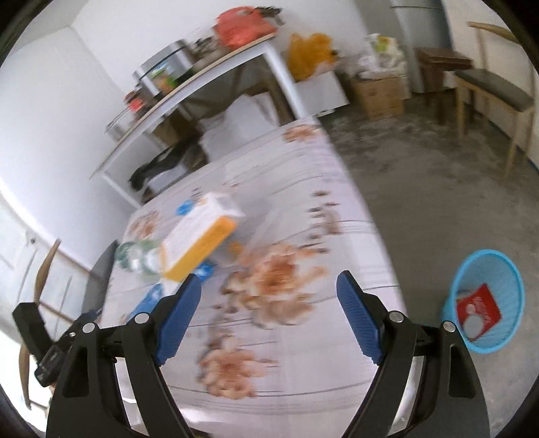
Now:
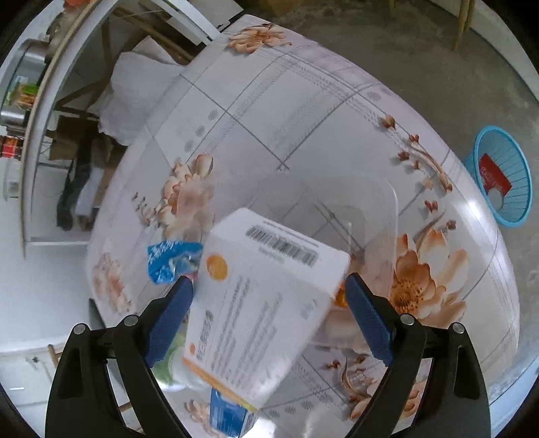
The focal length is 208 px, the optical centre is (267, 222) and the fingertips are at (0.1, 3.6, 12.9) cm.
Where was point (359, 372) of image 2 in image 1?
[226, 321]
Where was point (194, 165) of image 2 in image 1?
[232, 187]
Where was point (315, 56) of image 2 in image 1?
[317, 153]
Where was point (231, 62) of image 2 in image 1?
[279, 143]
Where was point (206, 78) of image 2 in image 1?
[266, 146]
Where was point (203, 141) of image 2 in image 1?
[243, 177]
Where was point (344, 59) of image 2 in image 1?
[336, 159]
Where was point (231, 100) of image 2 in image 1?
[267, 163]
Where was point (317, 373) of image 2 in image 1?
[208, 309]
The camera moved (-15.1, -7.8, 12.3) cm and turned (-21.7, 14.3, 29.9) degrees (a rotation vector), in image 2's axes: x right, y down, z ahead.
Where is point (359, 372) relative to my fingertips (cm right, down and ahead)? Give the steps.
Same point in image 1: (226, 321)
Lens distortion: too large to triangulate
Depth ≈ 13.8 cm
Right of the camera ≈ 8.4 cm
Down from the camera ≈ 13.7 cm
Offset = (right, down, depth) − fingertips = (8.4, 13.7, 13.8) − (0.1, 3.6, 12.9) = (8.3, 10.1, 0.9) cm
If I closed now, would that point be between the fingertips? no
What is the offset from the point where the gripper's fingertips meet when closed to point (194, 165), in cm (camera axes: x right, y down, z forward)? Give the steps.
Same point in image 1: (232, 187)
Lens distortion: small
Without the rotation = (232, 187) rotated by (21.7, -14.3, -29.9) degrees = (128, 136)
Parallax in x = 128 − 194 = -66 px
Pixels from centre = 128 − 267 = -139 px
Depth = (focal length × move right − pixels from centre × move ahead) / parallax = (208 × (-15.1) − (-139) × 12.3) / (-66) = (-3140.8 − (-1709.7)) / (-66) = -1431.1 / (-66) = 21.7 cm
Right of the camera ≈ -8.1 cm
Down from the camera ≈ -6.3 cm
Offset = (right, down, depth) − fingertips = (-8.1, -6.3, 21.7) − (0.1, 3.6, 12.9) = (-8.2, -9.9, 8.8) cm
If I closed now, would that point be between the fingertips? no
